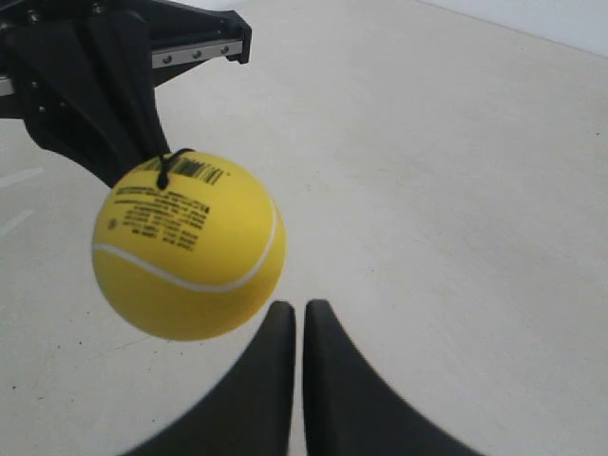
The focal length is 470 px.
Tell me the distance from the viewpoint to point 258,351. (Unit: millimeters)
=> About 92 millimeters
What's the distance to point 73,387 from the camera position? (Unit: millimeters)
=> About 283 millimeters
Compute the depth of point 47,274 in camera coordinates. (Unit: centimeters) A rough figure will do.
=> About 37 centimeters
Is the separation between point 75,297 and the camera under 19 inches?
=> Yes
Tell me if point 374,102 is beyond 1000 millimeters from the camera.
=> No
